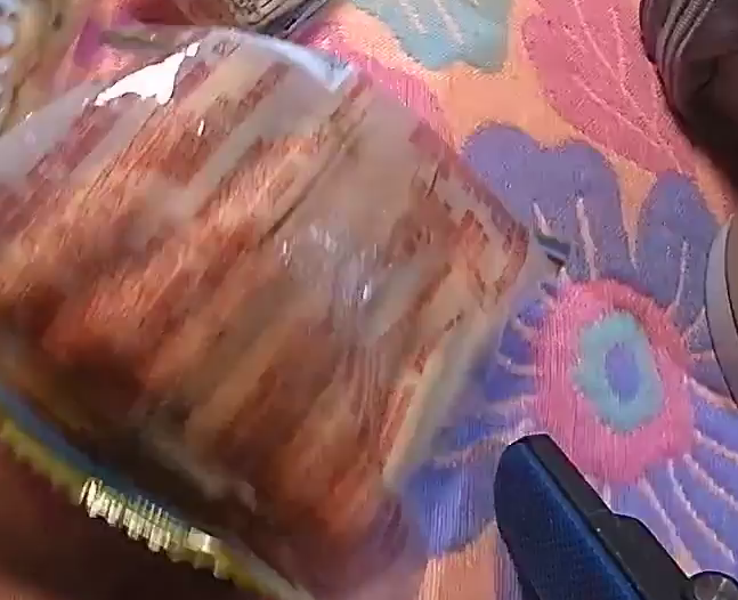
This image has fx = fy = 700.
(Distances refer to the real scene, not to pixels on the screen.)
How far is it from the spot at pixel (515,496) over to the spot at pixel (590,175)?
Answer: ~0.076 m
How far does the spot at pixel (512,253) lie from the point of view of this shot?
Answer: About 0.101 m.
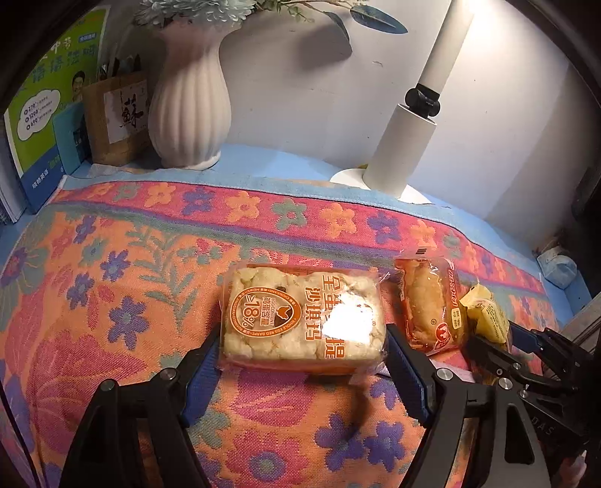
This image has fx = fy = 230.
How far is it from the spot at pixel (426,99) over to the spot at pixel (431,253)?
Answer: ~0.149 m
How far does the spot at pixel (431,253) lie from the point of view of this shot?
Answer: About 0.147 m.
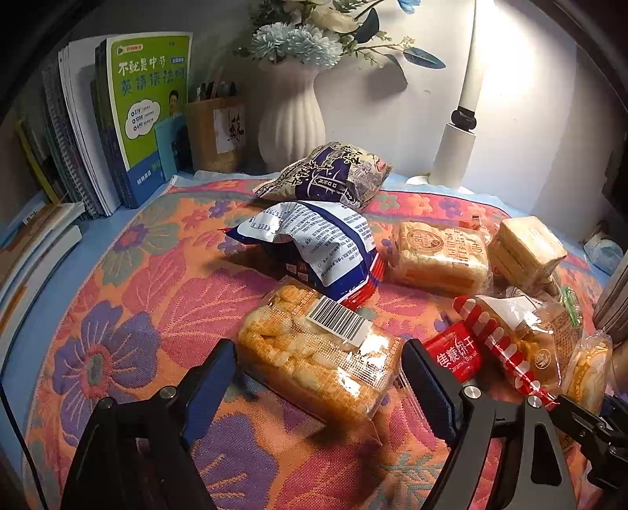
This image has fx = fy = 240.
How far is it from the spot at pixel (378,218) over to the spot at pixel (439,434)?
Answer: ~0.209 m
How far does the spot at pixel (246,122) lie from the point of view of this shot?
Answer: About 0.314 m.
